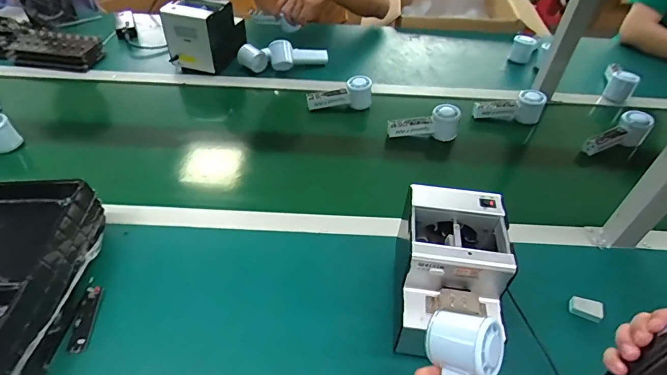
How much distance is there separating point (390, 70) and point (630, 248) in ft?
2.155

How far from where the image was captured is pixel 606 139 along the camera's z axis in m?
0.845

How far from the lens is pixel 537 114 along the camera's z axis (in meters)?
0.904

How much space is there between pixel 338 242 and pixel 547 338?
32.7cm

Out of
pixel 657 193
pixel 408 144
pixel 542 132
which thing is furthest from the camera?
pixel 542 132

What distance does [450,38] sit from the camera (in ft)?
3.898

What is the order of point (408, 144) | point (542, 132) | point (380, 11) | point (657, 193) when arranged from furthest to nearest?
point (380, 11)
point (542, 132)
point (408, 144)
point (657, 193)

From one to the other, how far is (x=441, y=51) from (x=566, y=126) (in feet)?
1.285

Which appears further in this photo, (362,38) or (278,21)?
(362,38)

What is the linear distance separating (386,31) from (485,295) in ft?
3.051

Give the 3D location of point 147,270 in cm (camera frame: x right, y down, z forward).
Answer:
(-28.5, 12.7, 61.9)

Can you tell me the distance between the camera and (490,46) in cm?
116.6

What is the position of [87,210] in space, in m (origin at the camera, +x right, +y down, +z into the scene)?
(-0.371, 0.034, 0.607)

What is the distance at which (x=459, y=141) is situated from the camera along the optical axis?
883mm

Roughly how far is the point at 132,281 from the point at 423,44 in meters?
0.965

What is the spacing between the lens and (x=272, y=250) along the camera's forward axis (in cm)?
65.2

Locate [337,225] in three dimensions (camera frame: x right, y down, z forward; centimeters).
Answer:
(0.7, 6.5, 69.7)

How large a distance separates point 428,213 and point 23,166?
816 mm

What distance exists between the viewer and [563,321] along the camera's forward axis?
576mm

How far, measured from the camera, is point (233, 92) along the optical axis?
1001 millimetres

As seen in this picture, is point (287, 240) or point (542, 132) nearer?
point (287, 240)

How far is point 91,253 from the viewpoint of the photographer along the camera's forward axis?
0.622 meters

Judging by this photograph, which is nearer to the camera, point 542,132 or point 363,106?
point 363,106
